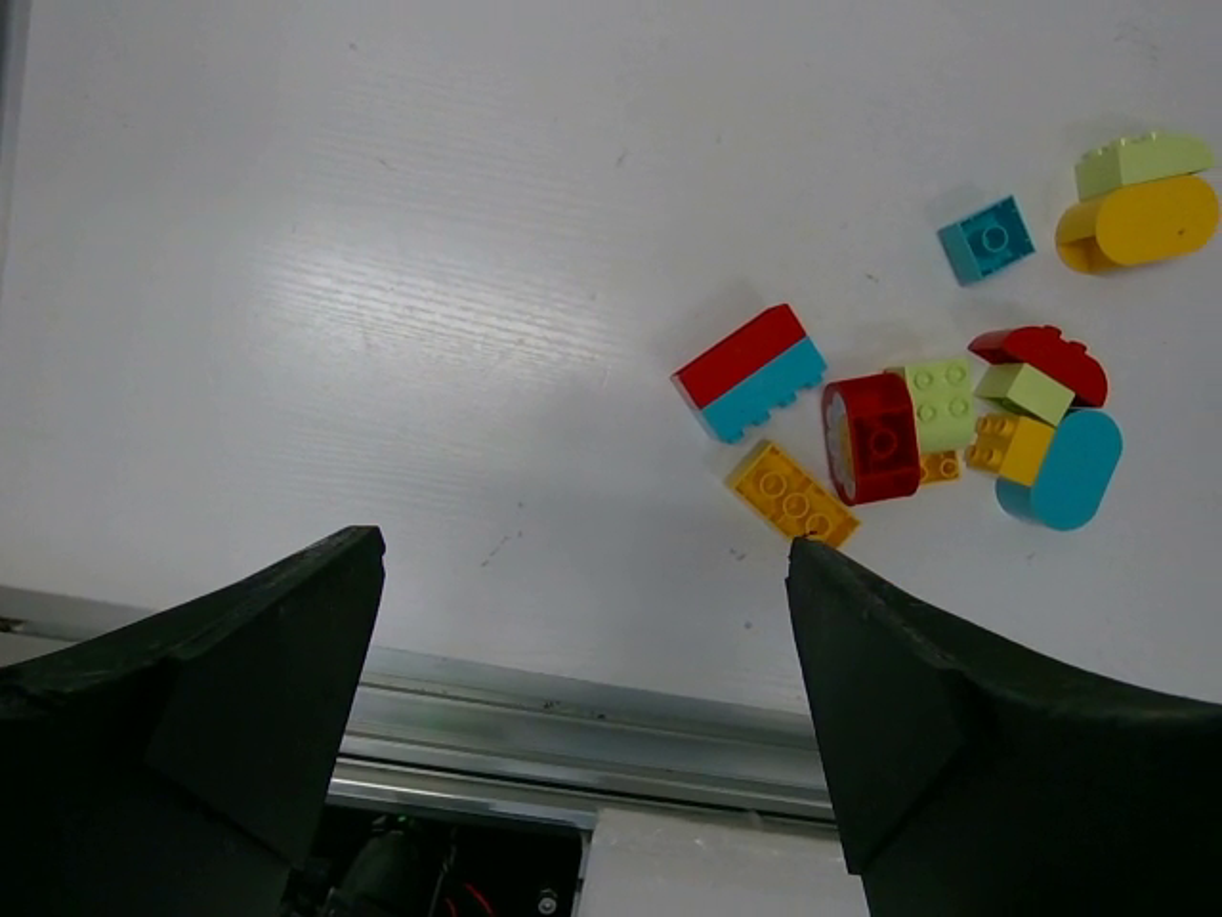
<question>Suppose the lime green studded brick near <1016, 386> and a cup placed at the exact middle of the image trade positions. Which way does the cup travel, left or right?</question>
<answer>right</answer>
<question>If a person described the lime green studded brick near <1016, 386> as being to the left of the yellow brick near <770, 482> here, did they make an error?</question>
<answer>yes</answer>
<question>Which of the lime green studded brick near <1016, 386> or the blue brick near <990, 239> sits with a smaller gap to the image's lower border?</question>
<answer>the lime green studded brick</answer>
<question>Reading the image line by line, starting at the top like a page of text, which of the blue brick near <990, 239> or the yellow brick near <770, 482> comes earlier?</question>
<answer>the blue brick</answer>
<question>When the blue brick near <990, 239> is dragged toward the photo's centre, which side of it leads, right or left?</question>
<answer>left</answer>
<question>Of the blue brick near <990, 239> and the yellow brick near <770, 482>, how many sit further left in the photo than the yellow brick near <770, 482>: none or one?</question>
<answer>none</answer>
